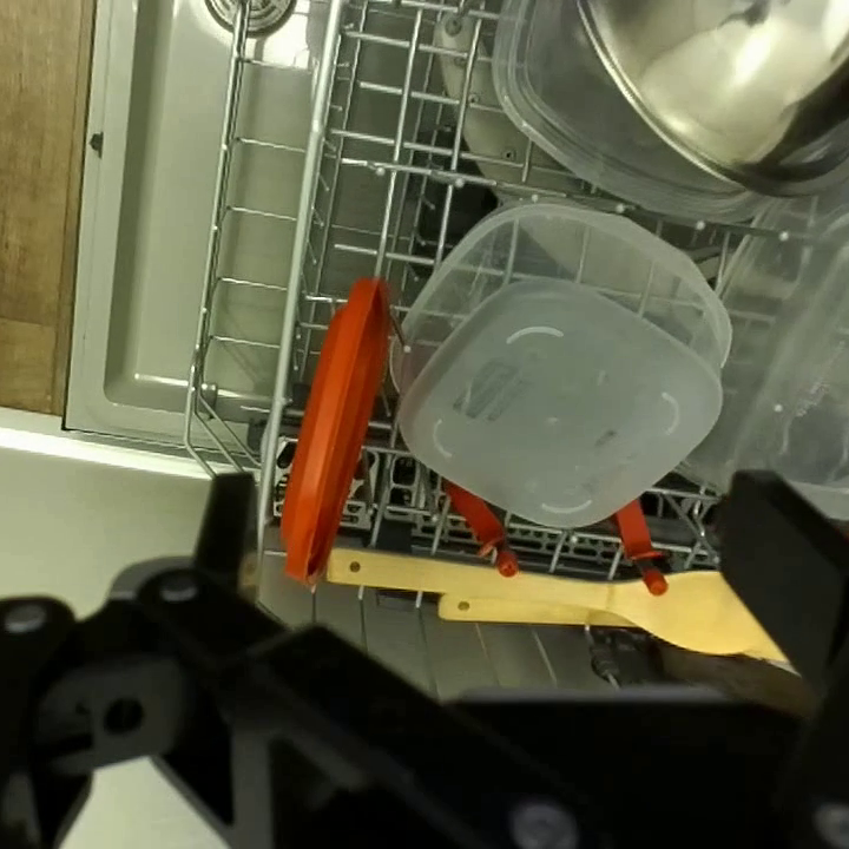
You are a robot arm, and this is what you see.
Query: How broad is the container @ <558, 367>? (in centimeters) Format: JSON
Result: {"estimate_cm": 16}
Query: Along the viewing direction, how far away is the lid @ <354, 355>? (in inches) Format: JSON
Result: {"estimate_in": 16}
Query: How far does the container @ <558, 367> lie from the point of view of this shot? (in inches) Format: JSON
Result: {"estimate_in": 17}
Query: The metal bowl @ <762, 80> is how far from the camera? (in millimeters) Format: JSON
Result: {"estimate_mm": 383}
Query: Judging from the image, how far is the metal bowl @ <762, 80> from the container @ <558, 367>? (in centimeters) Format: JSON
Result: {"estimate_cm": 15}
